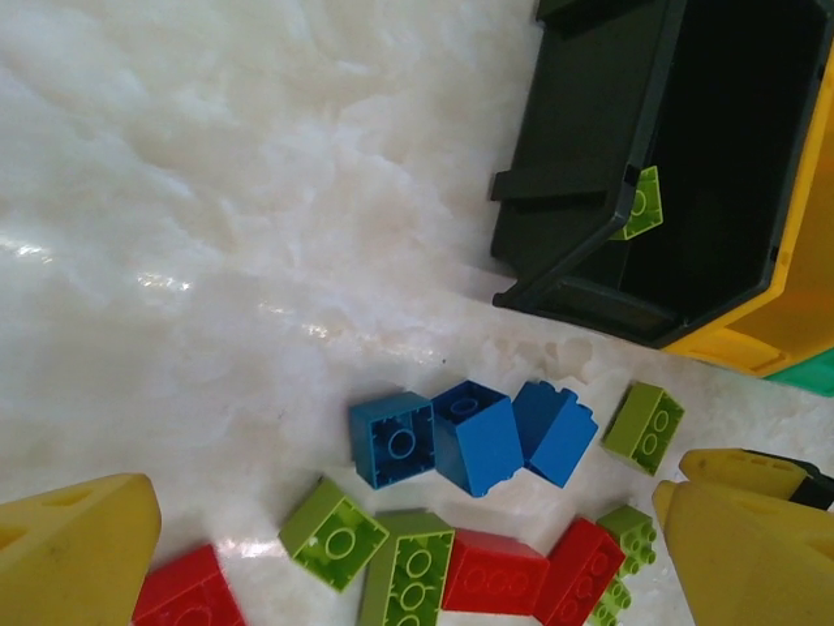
What is the lateral distance, with direction, from the gripper tips to the black container at <699, 90>?
1: left: 163mm
2: right: 163mm
Answer: 2: right: 163mm
How far do the fingertips need to slide left or right to match up with the lime green studded brick at <331, 537>?
1: left: 34mm
2: right: 34mm
Answer: 1: left: 34mm
Is the fingertip distance to the blue brick at <476, 436> shorter than 80mm?
1: No
2: Yes
Answer: 1: No
In the end effector frame, what up/down move lines me up with the lime green studded brick at <331, 537>?
1: down: 107mm
2: up: 107mm
Answer: 1: down: 107mm
Along the approach direction, how far must the gripper still advance to reach the black container at <699, 90>?
1: 248mm
2: 420mm
Answer: 1: 248mm
wrist camera vertical offset from the gripper's centerline to the black container at <699, 90>
1: up: 61mm
2: down: 61mm
Answer: 1: up: 61mm
